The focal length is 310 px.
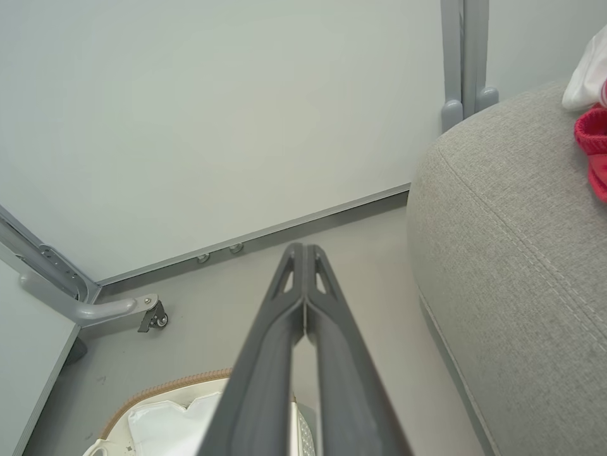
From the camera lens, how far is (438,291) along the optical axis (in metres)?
0.34

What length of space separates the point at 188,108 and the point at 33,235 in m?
0.51

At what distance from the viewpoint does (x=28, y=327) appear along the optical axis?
593mm

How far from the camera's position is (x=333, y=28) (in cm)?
49.6

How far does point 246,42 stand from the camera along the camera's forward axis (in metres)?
0.49

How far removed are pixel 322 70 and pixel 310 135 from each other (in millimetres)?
120

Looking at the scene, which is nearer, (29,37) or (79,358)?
(29,37)

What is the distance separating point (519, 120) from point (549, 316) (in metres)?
0.19

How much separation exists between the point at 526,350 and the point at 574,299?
4.7 centimetres

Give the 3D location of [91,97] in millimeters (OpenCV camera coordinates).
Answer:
(-370, -229, 520)

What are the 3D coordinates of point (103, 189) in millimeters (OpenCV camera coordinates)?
(-424, -82, 636)

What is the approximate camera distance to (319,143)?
2.035 feet

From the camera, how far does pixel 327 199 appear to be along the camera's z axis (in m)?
0.71

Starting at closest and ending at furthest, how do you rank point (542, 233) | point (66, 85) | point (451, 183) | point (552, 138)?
point (542, 233) → point (552, 138) → point (451, 183) → point (66, 85)

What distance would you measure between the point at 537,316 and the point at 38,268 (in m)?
0.90

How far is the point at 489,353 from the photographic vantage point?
251 millimetres

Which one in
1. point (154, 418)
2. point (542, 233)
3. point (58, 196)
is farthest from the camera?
point (58, 196)

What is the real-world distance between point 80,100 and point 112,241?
33.7 cm

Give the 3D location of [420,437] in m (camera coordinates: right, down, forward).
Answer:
(0.161, 0.289, 0.425)

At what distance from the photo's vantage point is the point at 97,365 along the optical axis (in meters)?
0.70

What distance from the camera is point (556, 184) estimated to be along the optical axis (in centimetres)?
23.1

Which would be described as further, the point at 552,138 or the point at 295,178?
the point at 295,178

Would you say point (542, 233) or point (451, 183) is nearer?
point (542, 233)
